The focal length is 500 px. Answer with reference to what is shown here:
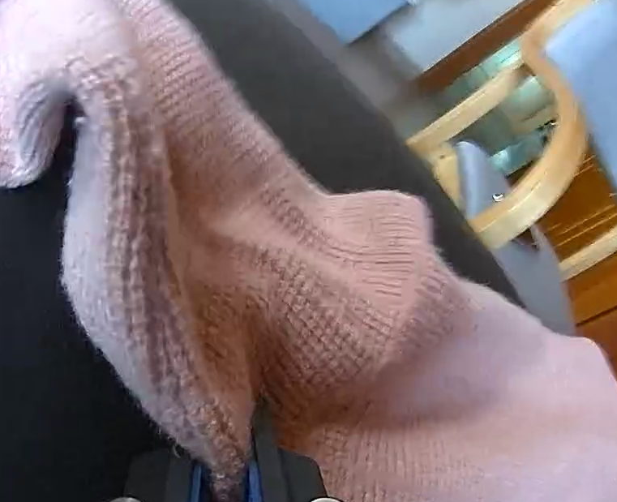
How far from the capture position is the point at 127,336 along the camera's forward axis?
3.67 inches

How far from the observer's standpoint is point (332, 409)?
0.445 ft

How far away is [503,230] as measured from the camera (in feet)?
1.700

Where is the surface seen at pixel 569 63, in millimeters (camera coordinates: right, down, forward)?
(451, -315, 720)

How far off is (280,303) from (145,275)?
0.144 feet

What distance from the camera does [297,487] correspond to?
3.34 inches

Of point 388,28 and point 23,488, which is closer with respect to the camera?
point 23,488

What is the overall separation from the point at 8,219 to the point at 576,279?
1.867 metres

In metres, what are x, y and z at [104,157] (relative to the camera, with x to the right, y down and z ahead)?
(-0.041, -0.019, 0.094)

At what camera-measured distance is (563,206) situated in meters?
2.284

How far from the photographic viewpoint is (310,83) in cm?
26.5

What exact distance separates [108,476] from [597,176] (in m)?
2.646

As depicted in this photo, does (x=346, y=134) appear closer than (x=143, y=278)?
No

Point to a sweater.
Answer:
[152,233]

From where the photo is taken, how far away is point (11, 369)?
0.322 ft

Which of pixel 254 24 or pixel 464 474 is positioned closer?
pixel 464 474

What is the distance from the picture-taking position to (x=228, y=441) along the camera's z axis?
0.098 m
